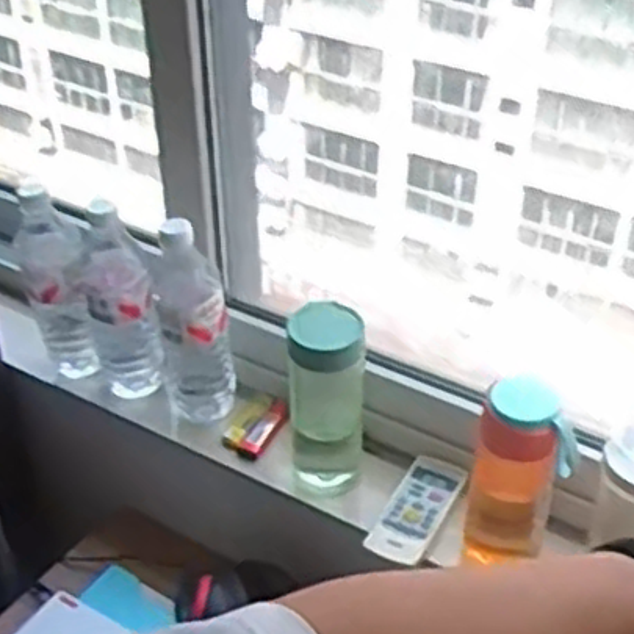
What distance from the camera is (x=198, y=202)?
1077mm

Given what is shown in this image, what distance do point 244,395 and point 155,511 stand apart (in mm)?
173

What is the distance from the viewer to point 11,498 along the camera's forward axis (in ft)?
3.86

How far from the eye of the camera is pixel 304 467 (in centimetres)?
103.3

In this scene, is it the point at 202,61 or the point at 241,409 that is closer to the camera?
the point at 202,61

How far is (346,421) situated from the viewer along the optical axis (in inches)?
40.31

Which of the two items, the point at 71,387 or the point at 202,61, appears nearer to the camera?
the point at 202,61

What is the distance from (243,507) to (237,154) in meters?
0.39

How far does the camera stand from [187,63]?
97.6 cm

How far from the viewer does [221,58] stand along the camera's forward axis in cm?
103.5

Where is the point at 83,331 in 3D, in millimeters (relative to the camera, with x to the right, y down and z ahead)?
(-261, 16, 1140)

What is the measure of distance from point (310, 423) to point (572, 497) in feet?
0.87

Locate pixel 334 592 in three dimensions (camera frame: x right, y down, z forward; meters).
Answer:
(0.007, 0.114, 0.416)

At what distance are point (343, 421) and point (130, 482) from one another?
0.29 m

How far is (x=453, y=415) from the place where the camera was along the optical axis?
3.406 feet

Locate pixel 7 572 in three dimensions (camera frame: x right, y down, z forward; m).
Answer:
(-0.363, 0.298, 1.173)

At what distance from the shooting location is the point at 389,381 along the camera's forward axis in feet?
3.31

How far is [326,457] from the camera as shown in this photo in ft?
3.36

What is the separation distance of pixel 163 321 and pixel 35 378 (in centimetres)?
19.7

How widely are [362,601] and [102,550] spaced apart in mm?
797
